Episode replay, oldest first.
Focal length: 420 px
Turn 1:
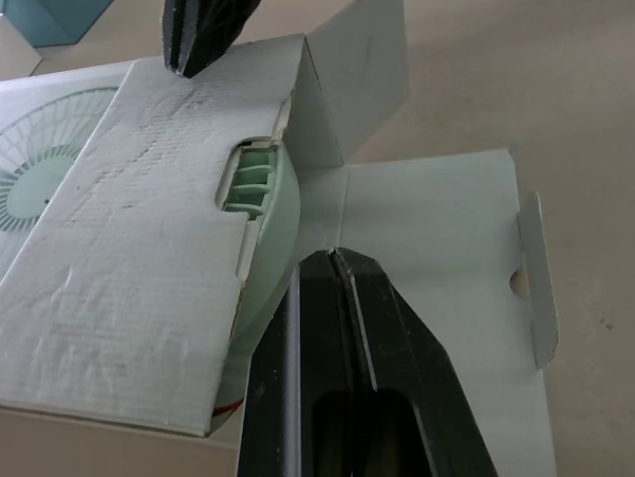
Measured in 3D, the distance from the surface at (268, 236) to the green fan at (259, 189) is 1.6 centimetres.
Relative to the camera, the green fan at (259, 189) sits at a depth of 12.3 centimetres.
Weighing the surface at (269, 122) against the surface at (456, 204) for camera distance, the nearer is the surface at (269, 122).
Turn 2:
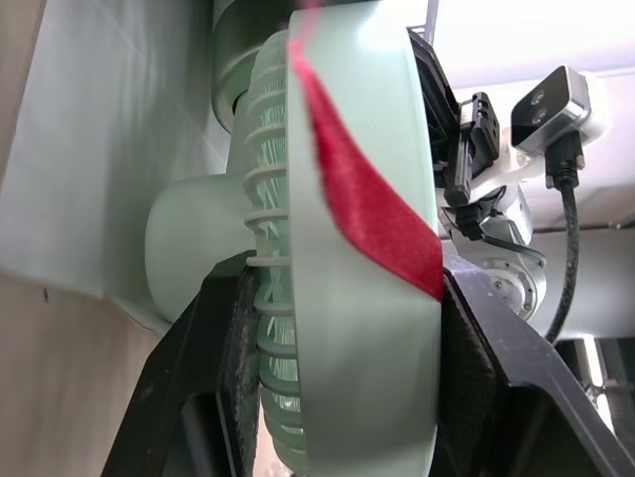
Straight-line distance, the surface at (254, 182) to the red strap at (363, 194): 2.2 centimetres.
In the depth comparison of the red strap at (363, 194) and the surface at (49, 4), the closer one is the red strap at (363, 194).
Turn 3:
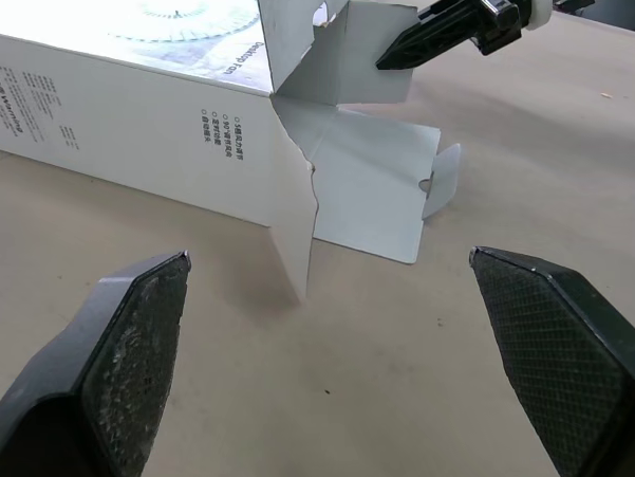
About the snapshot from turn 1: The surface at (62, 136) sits 17.0 centimetres from the camera.
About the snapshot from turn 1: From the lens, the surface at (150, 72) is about 17.4 centimetres away.
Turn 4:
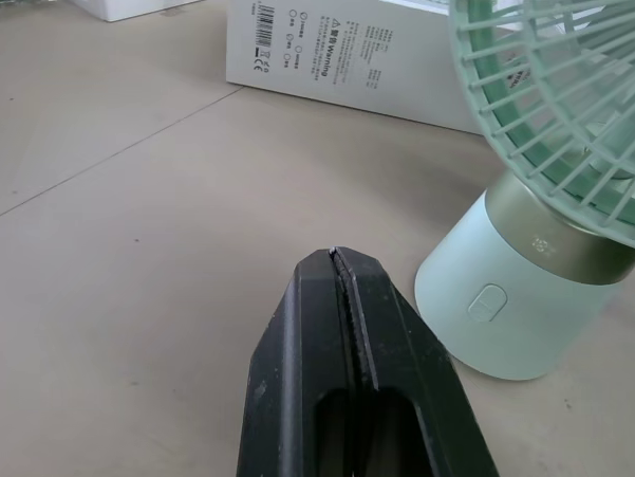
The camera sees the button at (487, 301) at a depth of 18.2 centimetres.
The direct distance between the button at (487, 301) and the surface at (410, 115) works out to 20.2 centimetres.
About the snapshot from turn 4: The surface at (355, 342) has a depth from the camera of 6.4 centimetres.
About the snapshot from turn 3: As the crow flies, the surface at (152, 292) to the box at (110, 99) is 17.2 centimetres.
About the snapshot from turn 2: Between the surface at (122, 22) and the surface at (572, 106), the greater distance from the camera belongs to the surface at (572, 106).
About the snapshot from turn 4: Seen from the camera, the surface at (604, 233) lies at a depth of 12.6 centimetres.
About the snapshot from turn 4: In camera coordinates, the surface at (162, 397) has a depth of 16.0 centimetres.
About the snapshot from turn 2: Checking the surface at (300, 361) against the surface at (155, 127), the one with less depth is the surface at (300, 361).
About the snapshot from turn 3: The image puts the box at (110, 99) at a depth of 20.8 centimetres.
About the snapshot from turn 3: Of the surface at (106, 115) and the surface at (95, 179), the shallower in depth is the surface at (106, 115).
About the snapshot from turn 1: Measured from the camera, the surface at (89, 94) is 17.9 centimetres away.
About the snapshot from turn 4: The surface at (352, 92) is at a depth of 32.6 centimetres.
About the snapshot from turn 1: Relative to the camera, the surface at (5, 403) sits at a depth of 9.6 centimetres.
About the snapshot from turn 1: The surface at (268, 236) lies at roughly 11.7 centimetres from the camera.
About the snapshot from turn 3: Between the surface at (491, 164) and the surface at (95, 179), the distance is 27.3 centimetres.
